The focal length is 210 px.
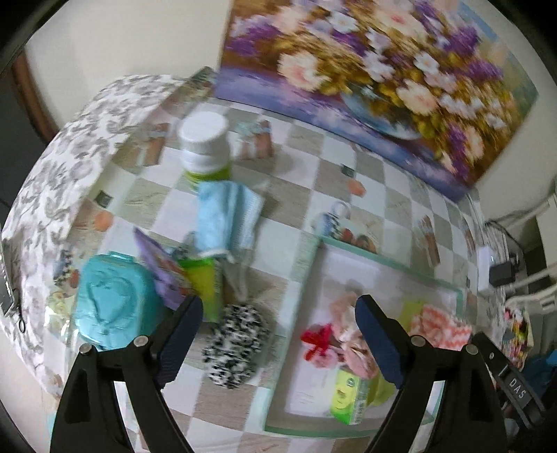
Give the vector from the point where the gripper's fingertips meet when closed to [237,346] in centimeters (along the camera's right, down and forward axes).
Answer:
(-3.7, 6.7, 5.1)

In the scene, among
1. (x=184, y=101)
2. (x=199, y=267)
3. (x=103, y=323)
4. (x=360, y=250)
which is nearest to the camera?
(x=103, y=323)

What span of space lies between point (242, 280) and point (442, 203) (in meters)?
0.435

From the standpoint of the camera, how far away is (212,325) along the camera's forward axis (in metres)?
0.204

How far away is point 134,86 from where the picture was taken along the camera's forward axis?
13.07 inches

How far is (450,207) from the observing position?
1.188 feet

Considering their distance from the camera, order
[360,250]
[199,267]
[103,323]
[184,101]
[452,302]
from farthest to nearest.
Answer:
[184,101] → [452,302] → [360,250] → [199,267] → [103,323]

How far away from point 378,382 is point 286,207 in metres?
0.263

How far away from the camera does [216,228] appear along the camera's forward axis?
226mm

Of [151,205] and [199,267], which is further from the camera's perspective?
[151,205]

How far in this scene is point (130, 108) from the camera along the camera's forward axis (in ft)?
0.997

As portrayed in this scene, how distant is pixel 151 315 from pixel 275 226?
0.179 meters

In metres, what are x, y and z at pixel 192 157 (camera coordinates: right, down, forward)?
(-0.087, -0.083, 0.195)

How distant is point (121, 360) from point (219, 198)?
196 millimetres

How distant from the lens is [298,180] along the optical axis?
29.9cm

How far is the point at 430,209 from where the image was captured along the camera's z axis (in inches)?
13.25

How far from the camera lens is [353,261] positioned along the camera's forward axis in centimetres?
26.6

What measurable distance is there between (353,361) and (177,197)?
28.6 cm

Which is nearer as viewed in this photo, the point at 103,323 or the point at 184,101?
the point at 103,323

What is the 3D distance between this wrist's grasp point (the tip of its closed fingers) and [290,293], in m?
0.117

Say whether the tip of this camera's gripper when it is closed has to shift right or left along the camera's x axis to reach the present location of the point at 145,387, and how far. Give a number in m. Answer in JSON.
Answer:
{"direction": "left", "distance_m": 0.040}

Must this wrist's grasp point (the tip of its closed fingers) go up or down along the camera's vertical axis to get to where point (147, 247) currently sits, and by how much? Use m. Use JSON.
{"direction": "up", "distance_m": 0.027}

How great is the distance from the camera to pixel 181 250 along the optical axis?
237 mm

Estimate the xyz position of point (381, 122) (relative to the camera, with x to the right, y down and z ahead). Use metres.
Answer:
(0.186, -0.208, 0.307)

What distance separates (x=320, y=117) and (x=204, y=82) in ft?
0.848

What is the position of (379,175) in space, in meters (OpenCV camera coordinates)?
(0.181, -0.113, 0.336)

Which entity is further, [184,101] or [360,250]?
[184,101]
